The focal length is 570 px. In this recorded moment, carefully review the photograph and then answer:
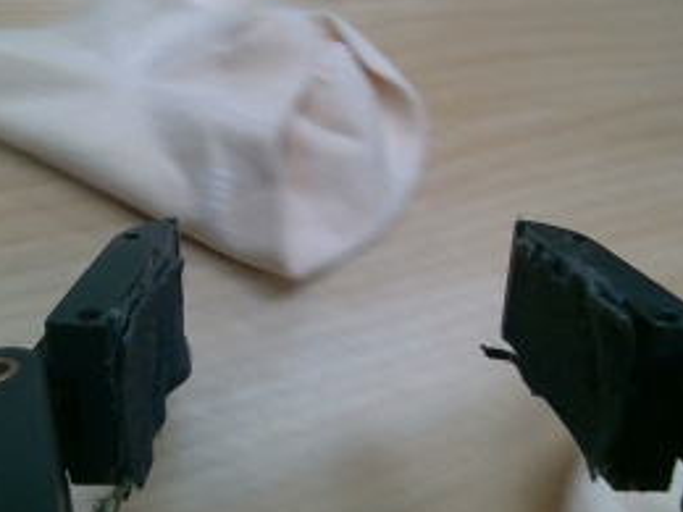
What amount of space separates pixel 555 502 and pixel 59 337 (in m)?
0.115

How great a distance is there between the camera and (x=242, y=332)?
13.1 centimetres

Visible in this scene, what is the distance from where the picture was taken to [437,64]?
207mm

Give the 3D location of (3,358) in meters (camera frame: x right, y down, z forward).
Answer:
(-0.041, 0.012, 0.065)

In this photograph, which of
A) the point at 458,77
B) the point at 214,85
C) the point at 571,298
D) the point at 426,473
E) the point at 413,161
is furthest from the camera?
the point at 458,77

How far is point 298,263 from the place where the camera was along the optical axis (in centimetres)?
14.1

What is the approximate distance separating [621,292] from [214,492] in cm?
8.2

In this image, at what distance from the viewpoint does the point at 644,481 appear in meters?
0.077

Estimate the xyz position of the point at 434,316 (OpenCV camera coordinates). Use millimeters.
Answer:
(24, 15, 149)

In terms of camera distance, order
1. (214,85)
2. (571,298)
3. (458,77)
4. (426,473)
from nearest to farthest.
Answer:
(571,298) → (426,473) → (214,85) → (458,77)

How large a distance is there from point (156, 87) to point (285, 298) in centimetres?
6.5

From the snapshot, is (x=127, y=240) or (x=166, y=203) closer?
(x=127, y=240)

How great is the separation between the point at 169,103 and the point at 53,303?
2.27 inches

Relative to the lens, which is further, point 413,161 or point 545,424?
point 413,161

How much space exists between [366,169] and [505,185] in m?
0.051

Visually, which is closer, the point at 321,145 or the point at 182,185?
the point at 182,185

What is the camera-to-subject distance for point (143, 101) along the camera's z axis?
0.469 feet

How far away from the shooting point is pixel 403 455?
0.127 metres

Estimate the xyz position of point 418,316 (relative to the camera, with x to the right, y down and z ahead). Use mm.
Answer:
(19, 15, 148)

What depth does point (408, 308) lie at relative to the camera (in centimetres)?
14.8

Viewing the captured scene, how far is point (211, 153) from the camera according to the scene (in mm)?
134

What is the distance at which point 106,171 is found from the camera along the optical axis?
0.133 metres

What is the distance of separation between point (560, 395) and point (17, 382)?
74 mm
